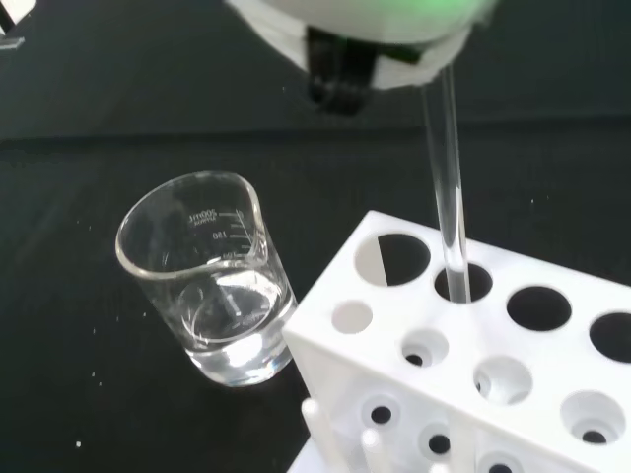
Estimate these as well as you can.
depth of the rack seen at (x=394, y=308)
Answer in centimetres. Leave out the unit. 22.8
How far does the camera sit from pixel (x=189, y=276)? Answer in centimetres. Leave out the unit. 25.0
What depth would a depth sensor at the camera report for pixel (x=341, y=149)? Answer in centimetres. Leave out the unit. 44.0
camera to pixel (x=543, y=158) longer than camera to pixel (x=22, y=62)? (Y/N) N
70 centimeters: is pixel (x=33, y=349) farther than that from the camera? (Y/N) N
In this picture, how far from the camera is pixel (x=514, y=188)? Answer in centimetres. Leave out the unit. 37.8
